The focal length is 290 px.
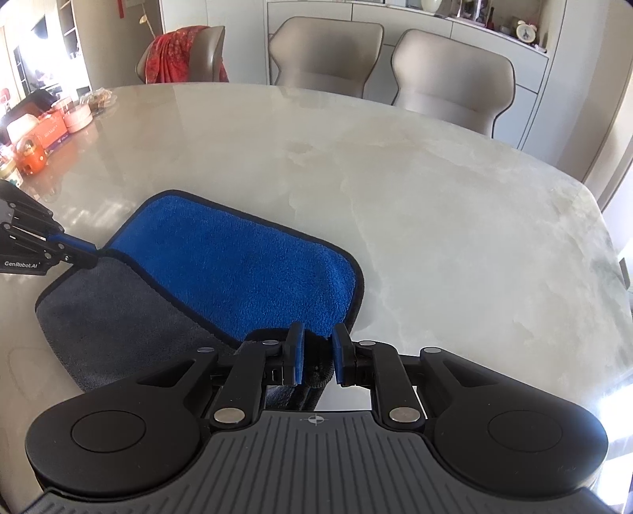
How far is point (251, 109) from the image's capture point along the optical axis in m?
0.53

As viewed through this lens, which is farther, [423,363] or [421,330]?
[421,330]

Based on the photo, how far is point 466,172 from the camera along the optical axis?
0.41m

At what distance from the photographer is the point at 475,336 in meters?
0.25

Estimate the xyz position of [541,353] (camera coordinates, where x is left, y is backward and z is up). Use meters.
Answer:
(-0.227, -0.230, -0.094)

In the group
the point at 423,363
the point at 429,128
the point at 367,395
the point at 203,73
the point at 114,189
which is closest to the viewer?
the point at 423,363

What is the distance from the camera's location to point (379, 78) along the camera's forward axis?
1066mm

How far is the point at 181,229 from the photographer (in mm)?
314

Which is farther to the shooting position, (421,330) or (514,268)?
(514,268)

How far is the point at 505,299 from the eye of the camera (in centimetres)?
27.2

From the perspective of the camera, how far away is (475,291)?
0.28 meters

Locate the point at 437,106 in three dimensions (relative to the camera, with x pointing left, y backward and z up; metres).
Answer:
(-0.454, -0.965, 0.589)

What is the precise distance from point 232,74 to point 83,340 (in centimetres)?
168.7

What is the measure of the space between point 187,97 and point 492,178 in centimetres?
69.3

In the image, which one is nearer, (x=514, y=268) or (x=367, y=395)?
(x=367, y=395)

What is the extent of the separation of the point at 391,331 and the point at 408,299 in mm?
38

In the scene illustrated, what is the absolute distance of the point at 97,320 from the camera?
22.2 centimetres

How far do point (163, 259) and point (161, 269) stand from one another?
1.2 cm

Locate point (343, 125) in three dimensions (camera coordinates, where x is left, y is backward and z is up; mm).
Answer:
(-43, -483, 236)

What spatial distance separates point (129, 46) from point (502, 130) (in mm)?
3489

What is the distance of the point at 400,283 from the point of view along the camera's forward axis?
0.928 ft

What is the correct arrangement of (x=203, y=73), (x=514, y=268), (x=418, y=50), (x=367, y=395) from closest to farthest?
(x=367, y=395) → (x=514, y=268) → (x=418, y=50) → (x=203, y=73)

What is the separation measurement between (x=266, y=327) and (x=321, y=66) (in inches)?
45.16
